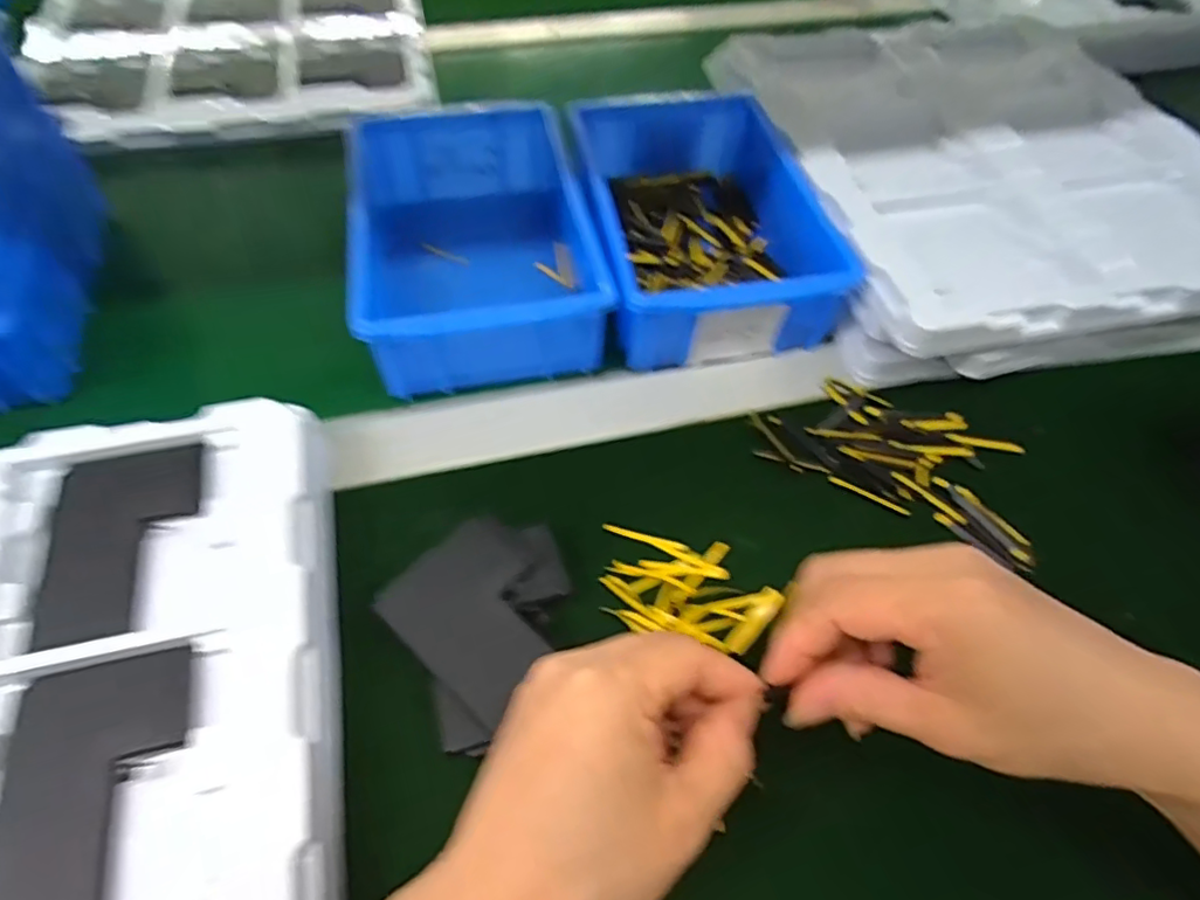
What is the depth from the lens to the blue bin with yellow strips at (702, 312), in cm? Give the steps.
Edges: (688, 92), (748, 358)
Physical size across the line of sight: about 17.9 cm
Apparent size = sqrt((748 - 688)^2 + (358 - 92)^2) = 273 px
Focal length: about 670 px
Depth = focal length * physical size / apparent size = 670 * 17.9 / 273 = 43.9 cm
